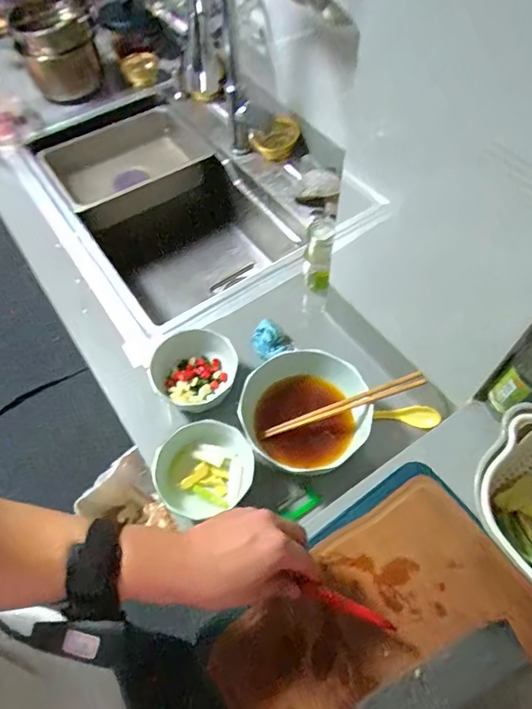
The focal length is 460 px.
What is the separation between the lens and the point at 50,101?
1.116m

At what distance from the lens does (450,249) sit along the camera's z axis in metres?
1.174

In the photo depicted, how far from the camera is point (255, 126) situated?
3.214ft

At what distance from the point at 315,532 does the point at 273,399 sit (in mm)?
228

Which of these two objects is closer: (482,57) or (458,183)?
(482,57)

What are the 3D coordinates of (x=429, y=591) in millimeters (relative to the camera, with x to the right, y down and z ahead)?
(158, 229, 448)

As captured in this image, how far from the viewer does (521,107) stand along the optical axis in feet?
3.130

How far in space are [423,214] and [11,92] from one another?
96.1 cm

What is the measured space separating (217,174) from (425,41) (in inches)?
19.76

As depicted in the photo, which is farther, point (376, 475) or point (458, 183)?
point (458, 183)

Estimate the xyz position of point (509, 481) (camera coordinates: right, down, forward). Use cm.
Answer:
(26.1, 13.6, 49.6)

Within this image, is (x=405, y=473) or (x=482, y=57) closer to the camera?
(x=405, y=473)

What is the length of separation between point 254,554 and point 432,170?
98.5cm

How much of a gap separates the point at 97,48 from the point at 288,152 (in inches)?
21.14

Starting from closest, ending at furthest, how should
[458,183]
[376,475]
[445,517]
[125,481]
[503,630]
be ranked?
[503,630], [445,517], [376,475], [125,481], [458,183]

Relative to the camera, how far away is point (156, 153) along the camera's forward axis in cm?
122.2

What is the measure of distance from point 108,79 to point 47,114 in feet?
0.555

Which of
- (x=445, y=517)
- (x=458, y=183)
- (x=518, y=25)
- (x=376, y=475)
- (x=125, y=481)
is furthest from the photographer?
(x=458, y=183)

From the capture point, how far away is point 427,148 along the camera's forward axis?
1020mm

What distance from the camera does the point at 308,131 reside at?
949 mm

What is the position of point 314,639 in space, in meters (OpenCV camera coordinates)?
(0.045, 0.266, 0.432)

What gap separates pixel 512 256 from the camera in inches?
44.98

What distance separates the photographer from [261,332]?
0.711 m
